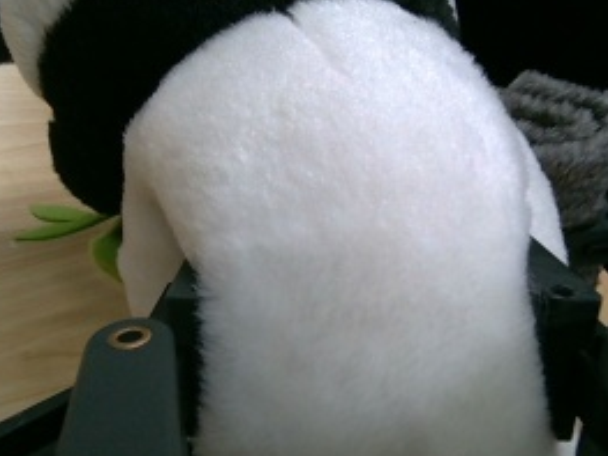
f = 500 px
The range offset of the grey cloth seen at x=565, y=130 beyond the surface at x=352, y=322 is 6.4 in.
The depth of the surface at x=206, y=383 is 2.9 in.
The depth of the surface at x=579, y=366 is 2.9 in.
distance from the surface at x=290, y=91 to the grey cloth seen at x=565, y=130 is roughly 7.8 in
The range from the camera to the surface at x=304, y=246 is 2.9 in.
